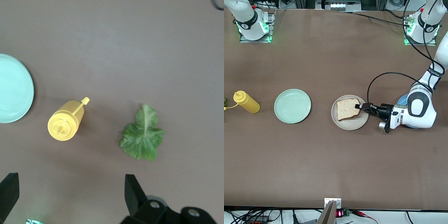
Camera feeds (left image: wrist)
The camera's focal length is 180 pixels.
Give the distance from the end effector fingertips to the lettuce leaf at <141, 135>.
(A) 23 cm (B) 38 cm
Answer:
(B) 38 cm
